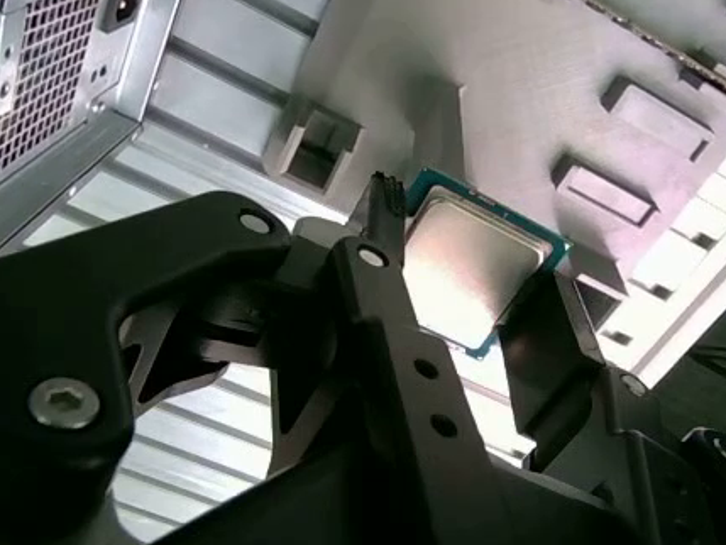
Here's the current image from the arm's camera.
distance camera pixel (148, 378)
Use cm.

10.5cm.

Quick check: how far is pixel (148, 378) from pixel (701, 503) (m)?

0.085m.

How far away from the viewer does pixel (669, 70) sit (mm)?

326mm.

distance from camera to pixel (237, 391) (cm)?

46.7cm.

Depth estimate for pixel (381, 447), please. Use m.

0.082m.

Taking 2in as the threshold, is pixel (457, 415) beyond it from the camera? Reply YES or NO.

YES.

